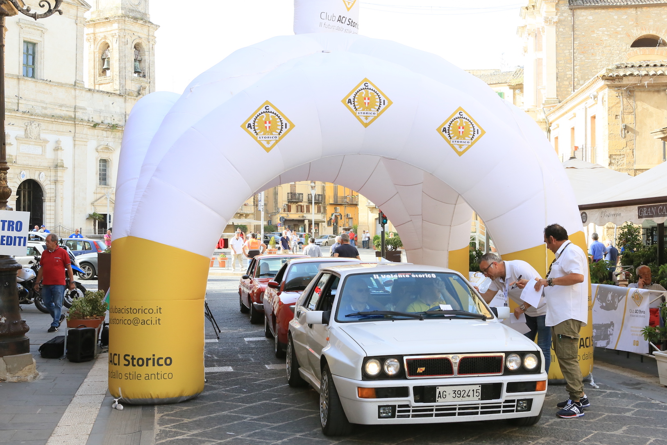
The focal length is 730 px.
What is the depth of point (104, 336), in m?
11.438
